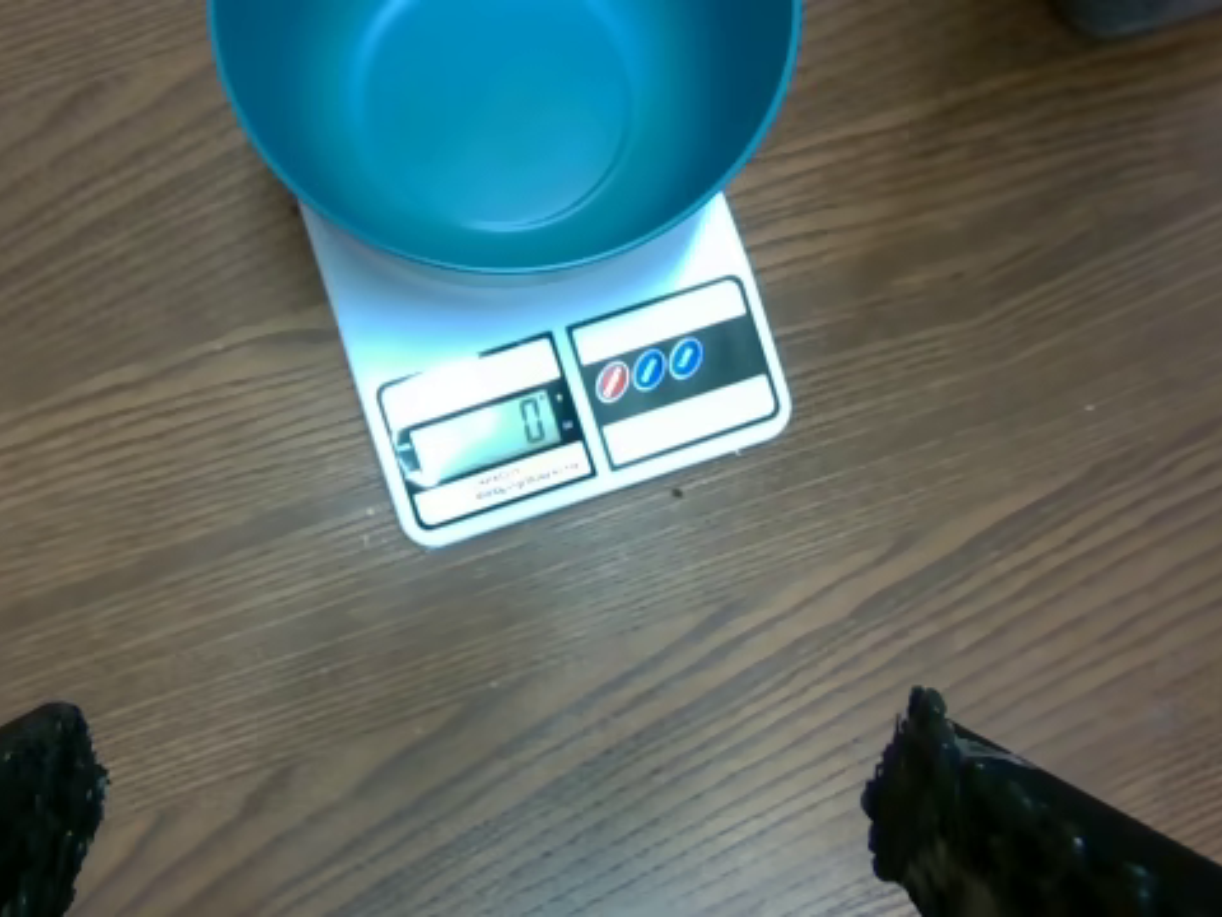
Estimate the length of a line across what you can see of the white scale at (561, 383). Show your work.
Real span: about 15.1 cm
Edges: (357, 384), (749, 264)
Apparent span = sqrt((749 - 357)^2 + (384 - 264)^2) = 410 px
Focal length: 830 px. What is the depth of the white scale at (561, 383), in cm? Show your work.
Distance from the camera = focal length * real span / apparent span = 830 * 15.1 / 410 = 30.6 cm
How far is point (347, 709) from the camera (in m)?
0.309
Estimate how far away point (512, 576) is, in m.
0.315
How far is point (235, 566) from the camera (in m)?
0.313
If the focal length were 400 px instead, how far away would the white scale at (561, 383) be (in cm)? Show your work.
Distance from the camera = focal length * real span / apparent span = 400 * 15.1 / 410 = 14.7 cm
